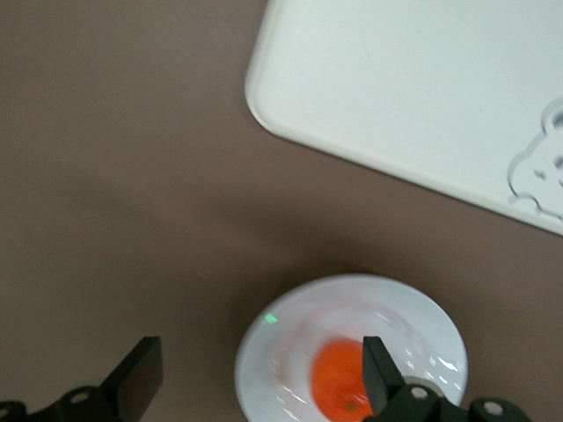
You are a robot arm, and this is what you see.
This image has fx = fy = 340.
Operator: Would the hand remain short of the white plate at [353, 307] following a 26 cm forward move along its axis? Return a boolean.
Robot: false
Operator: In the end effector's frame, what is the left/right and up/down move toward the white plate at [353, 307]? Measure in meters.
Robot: 0.075 m to the right, 0.038 m down
